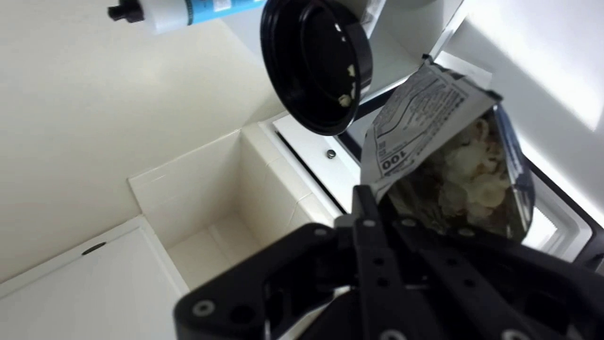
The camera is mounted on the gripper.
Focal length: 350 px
Could you estimate how far the spot at x=544, y=225 is from the camera? Round it.
Answer:
About 0.59 m.
Report the depth value at the spot at x=542, y=56. Round it.
Answer:
I'd estimate 0.53 m.
How far is it from the spot at x=542, y=56 over to the spot at x=186, y=167? Round it.
Answer:
Close to 0.90 m.
How far does the spot at x=478, y=148 lie from the point of view of this shot? Round it.
Answer:
0.13 m from the camera.
distance from camera to the spot at x=189, y=198? Round it.
Answer:
Looks like 1.20 m.
What's the distance to the spot at x=224, y=174 from the camera position? Round it.
Answer:
Looks like 1.22 m.
Does the spot at x=22, y=201 fall at a range of less than 0.36 m from the camera? True or false?
Answer:
False
